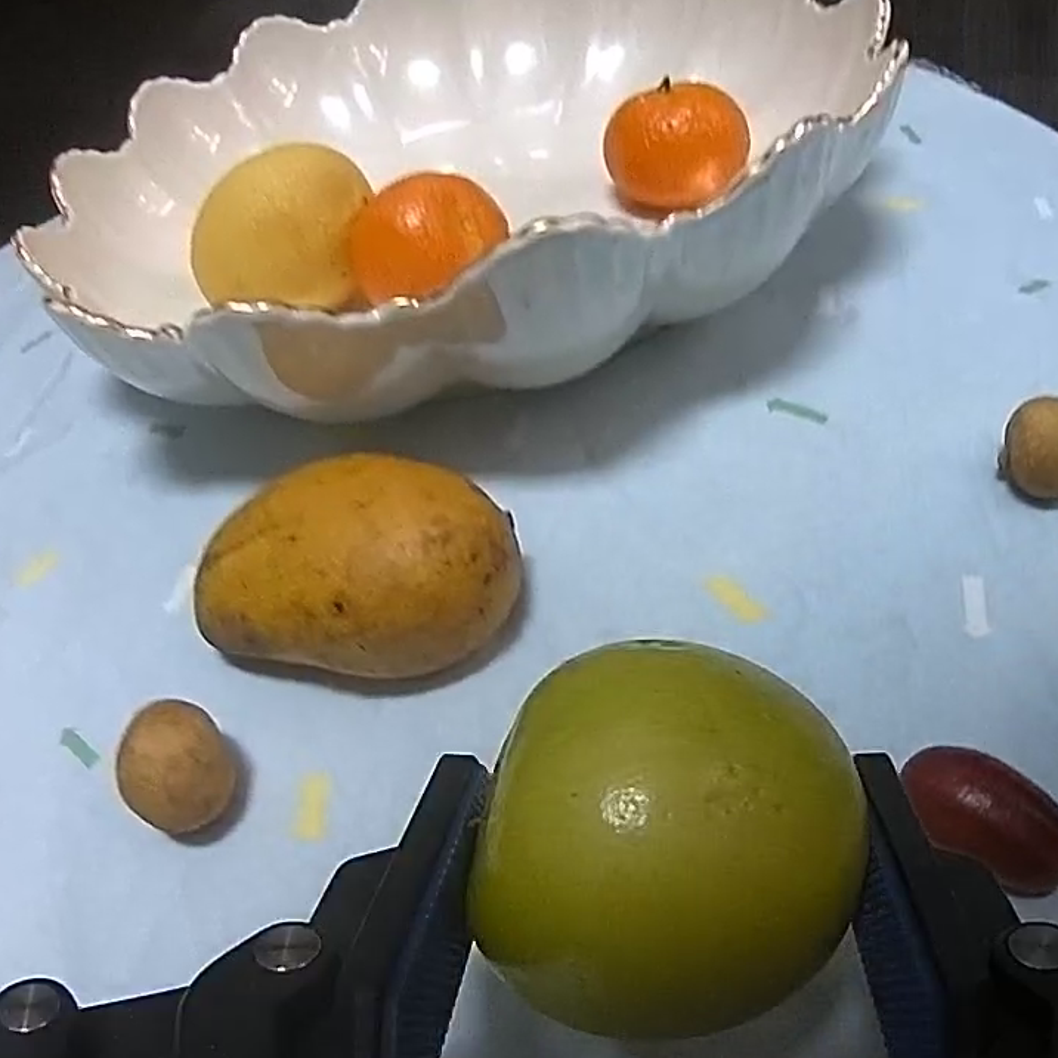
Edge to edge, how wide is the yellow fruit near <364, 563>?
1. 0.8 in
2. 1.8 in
2. 1.8 in
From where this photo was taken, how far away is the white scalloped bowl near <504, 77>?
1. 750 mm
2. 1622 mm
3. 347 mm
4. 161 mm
3. 347 mm
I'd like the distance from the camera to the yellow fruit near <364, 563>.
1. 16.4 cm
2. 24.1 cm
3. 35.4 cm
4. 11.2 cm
1. 16.4 cm
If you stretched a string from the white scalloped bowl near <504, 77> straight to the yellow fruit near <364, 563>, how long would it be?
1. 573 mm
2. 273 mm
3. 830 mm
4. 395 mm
2. 273 mm
